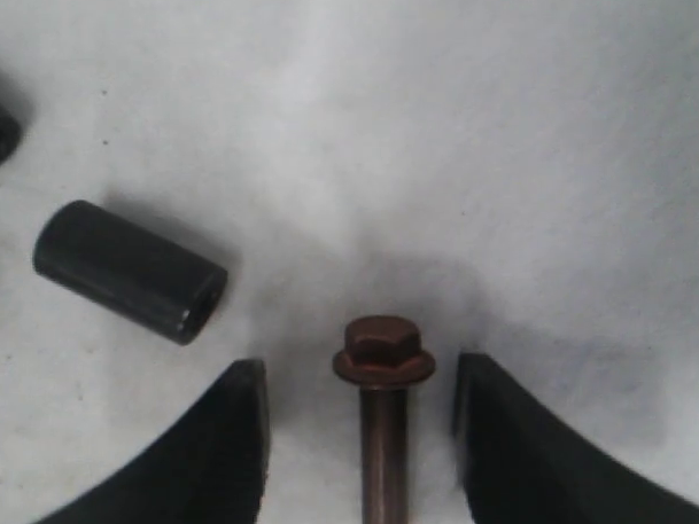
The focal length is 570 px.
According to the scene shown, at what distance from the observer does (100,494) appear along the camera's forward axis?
0.07 meters

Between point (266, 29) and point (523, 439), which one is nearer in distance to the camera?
point (523, 439)

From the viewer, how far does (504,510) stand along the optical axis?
0.09 meters

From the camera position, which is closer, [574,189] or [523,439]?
[523,439]

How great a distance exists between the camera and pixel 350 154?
0.12 m

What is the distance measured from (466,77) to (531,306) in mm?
50

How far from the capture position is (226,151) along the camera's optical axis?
12.3cm

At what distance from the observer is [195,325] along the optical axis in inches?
4.46

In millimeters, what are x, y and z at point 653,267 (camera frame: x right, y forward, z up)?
(63, 118, -1)

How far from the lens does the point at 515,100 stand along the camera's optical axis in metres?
0.12

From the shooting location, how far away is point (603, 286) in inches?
4.70

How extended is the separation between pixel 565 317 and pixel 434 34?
65mm

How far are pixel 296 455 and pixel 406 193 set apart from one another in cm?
6.4

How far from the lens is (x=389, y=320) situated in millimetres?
116

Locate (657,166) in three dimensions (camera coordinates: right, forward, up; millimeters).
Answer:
(63, 115, 19)

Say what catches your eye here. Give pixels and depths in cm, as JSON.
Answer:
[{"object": "rusty bolt", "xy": [383, 451], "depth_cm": 11.8}, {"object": "black sleeve", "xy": [130, 271], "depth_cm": 11.1}]

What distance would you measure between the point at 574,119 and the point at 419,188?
0.03 m
